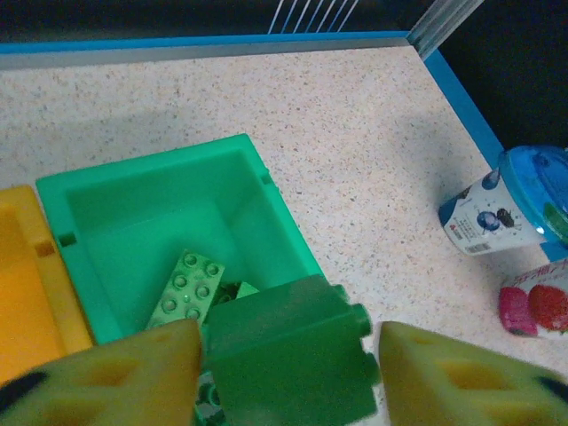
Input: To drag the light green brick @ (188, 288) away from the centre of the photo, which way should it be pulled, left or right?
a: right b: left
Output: b
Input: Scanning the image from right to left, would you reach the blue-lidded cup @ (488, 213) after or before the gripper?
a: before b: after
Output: a
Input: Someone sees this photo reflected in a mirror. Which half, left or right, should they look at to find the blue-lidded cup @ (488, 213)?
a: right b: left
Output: b
